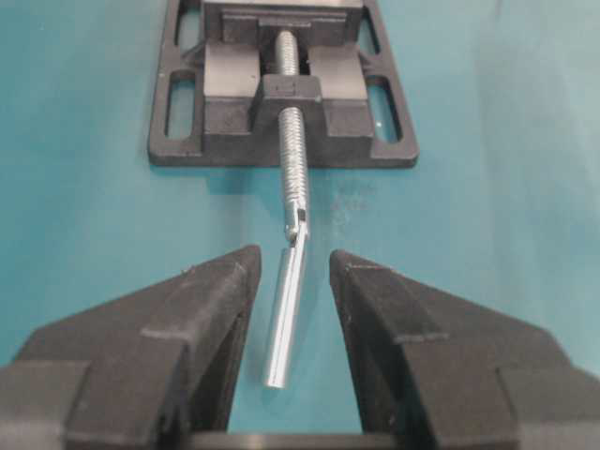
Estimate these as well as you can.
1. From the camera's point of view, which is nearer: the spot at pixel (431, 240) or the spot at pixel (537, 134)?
the spot at pixel (431, 240)
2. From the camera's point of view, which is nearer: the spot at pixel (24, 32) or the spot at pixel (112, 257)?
the spot at pixel (112, 257)
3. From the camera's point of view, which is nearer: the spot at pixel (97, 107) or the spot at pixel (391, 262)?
the spot at pixel (391, 262)
